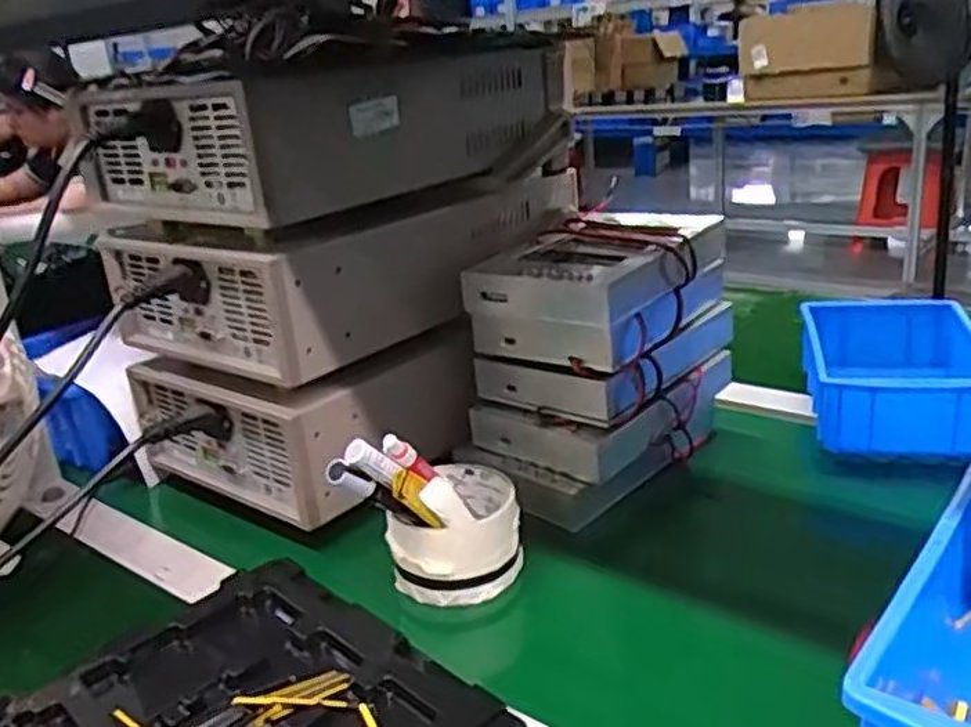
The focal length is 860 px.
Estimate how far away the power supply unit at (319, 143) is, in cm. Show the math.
Opposite edges: (82, 168), (563, 89)
Physical size ≈ 37.8 cm
Size in pixels = √((563 - 82)² + (168 - 89)²) = 487 px
Depth = focal length · physical size / size in pixels = 860 · 37.8 / 487 = 66.8 cm
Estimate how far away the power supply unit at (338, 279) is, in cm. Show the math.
Opposite edges: (103, 267), (577, 204)
Physical size ≈ 38.8 cm
Size in pixels = √((577 - 103)² + (267 - 204)²) = 478 px
Depth = focal length · physical size / size in pixels = 860 · 38.8 / 478 = 69.8 cm
